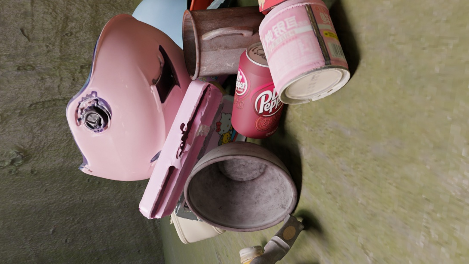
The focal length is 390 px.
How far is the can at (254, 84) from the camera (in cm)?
49.2
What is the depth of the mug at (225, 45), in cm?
51.6
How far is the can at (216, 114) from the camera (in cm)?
70.1
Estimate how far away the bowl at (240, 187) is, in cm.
53.1
